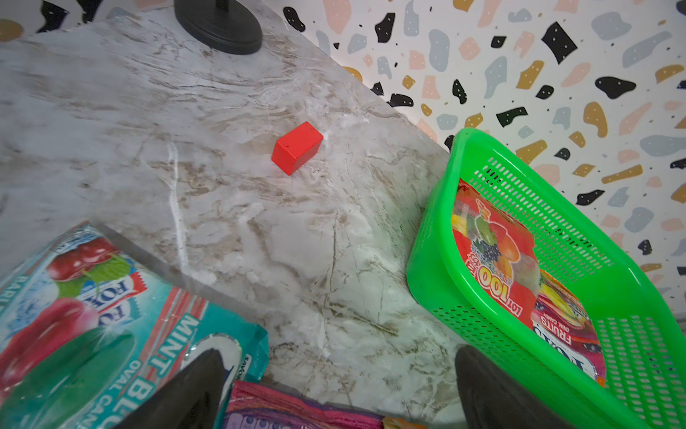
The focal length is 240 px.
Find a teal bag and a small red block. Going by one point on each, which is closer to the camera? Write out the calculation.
Teal bag: at (74, 316), depth ≈ 13.0 cm
Small red block: at (296, 148), depth ≈ 25.8 cm
Compare the depths: 13.0 < 25.8
Closer: teal bag
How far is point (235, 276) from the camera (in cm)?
20.1
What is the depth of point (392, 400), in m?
0.209
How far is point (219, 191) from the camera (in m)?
0.229
